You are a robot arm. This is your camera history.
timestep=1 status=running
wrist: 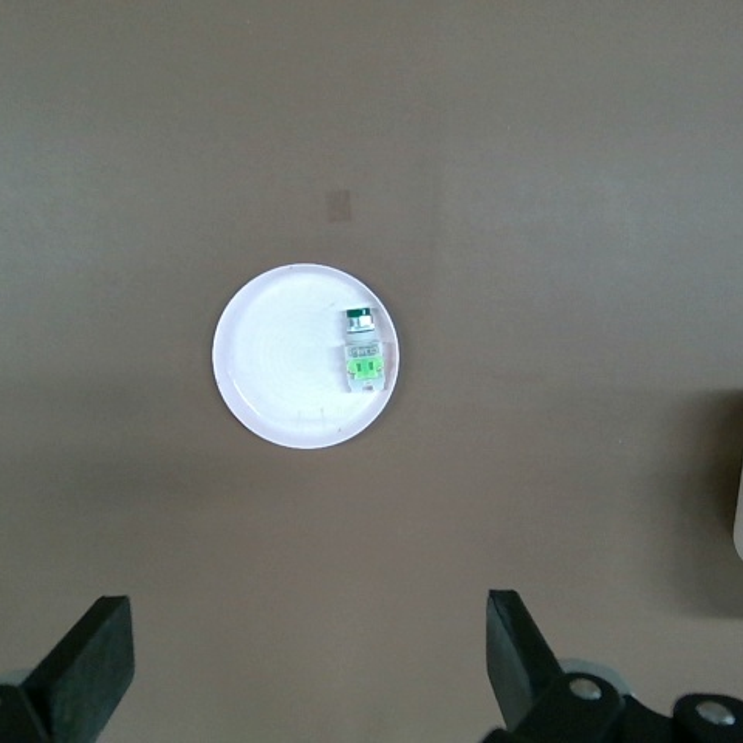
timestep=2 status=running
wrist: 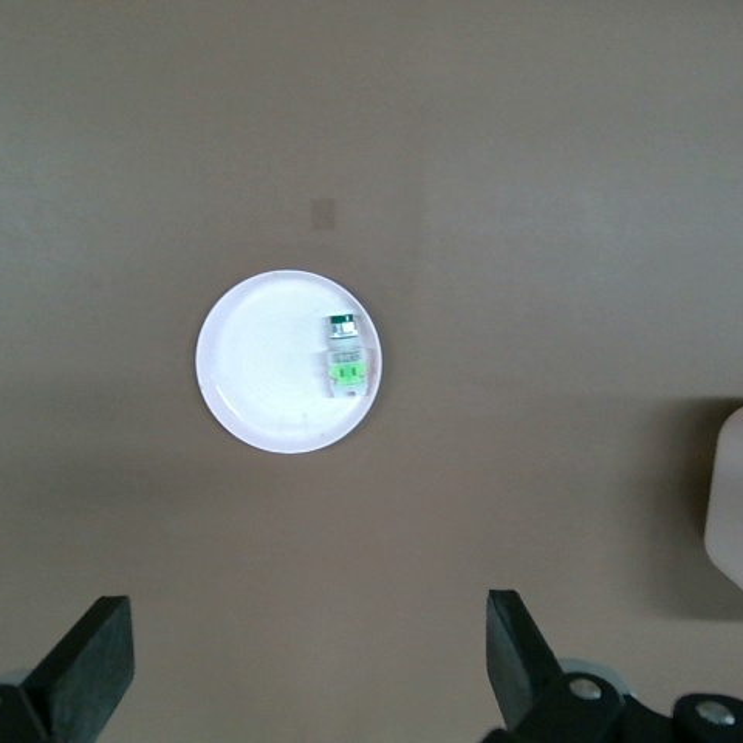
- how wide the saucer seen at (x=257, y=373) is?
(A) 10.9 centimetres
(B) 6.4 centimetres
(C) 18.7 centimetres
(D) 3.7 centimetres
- (C) 18.7 centimetres
